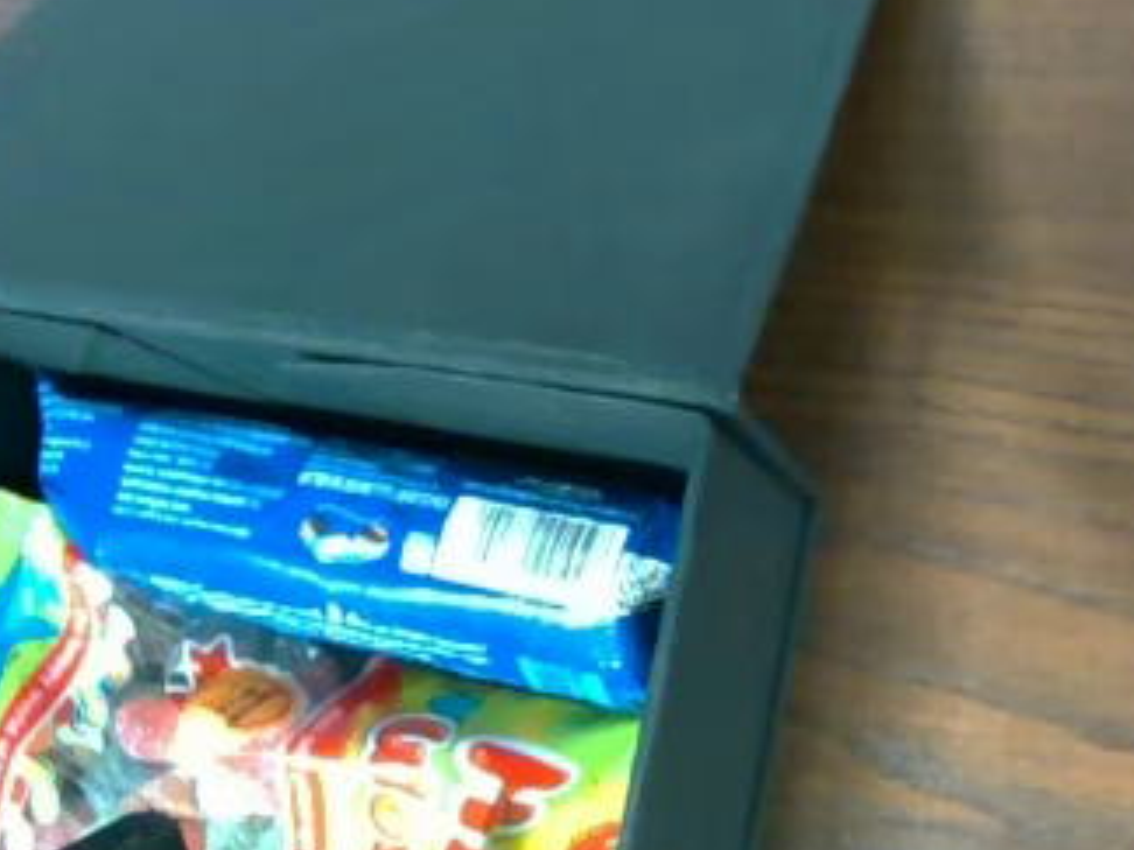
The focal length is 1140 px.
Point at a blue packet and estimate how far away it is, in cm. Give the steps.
Position in the image: (446, 561)
Opposite edges: (323, 638), (362, 446)
Apparent span = √((362 - 323)² + (638 - 446)²) = 196 px
Physical span ≈ 3.9 cm
Depth = focal length × physical span / apparent span = 1140 × 3.9 / 196 = 22.7 cm
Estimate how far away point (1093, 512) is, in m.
0.234
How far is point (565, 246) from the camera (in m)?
0.192
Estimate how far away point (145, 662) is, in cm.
24.5
